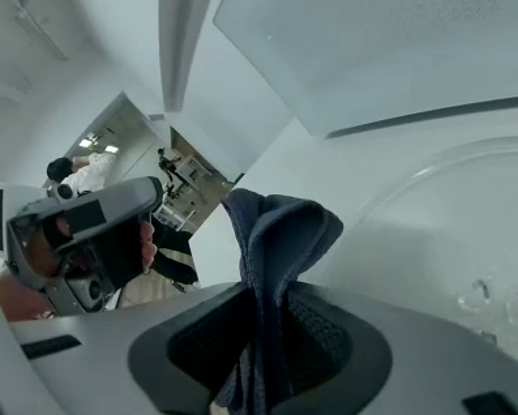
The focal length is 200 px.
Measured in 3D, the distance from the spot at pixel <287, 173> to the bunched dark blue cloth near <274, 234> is 10.1 inches.
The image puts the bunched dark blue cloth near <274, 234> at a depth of 4.0 inches.
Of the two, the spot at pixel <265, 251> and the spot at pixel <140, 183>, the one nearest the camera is the spot at pixel <265, 251>.
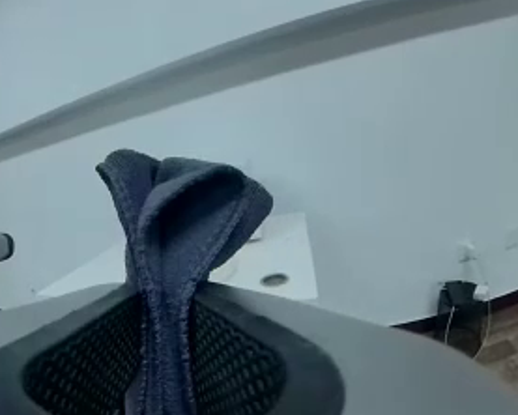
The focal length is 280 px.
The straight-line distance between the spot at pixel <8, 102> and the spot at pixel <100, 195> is 33.4 inches.
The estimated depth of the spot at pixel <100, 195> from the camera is 56.1 inches.
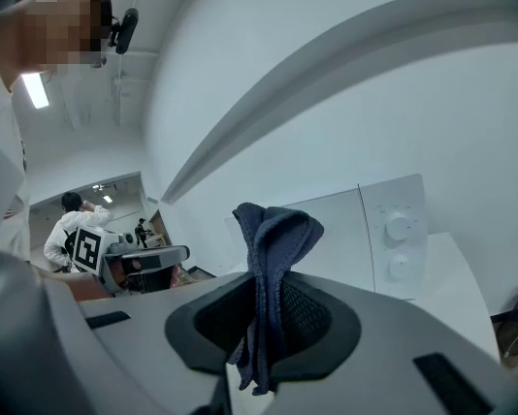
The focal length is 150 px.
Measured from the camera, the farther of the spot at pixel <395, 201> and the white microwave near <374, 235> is the white microwave near <374, 235>.
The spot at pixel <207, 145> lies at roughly 39.6 inches from the camera.
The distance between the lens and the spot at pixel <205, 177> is 53.0 inches.
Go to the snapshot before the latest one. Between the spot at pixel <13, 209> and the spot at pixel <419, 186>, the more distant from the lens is the spot at pixel <13, 209>.
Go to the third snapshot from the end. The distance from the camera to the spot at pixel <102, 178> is 55.0 inches.
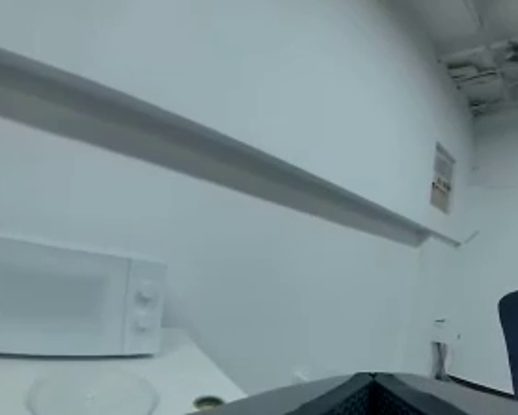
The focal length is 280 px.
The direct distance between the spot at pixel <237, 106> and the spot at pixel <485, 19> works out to 92.6 inches.
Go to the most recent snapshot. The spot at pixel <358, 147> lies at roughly 59.3 inches from the camera.
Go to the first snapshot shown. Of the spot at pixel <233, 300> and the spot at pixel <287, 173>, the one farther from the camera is the spot at pixel <287, 173>.
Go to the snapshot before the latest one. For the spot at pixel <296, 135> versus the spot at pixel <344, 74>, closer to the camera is the spot at pixel <344, 74>.
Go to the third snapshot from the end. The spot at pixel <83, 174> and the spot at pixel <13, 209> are 31.0 inches apart.
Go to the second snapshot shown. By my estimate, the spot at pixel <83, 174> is 55.2 inches from the camera.
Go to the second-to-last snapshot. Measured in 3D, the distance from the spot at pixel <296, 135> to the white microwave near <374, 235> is 23.0 inches.
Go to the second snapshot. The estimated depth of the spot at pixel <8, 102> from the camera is 45.7 inches.
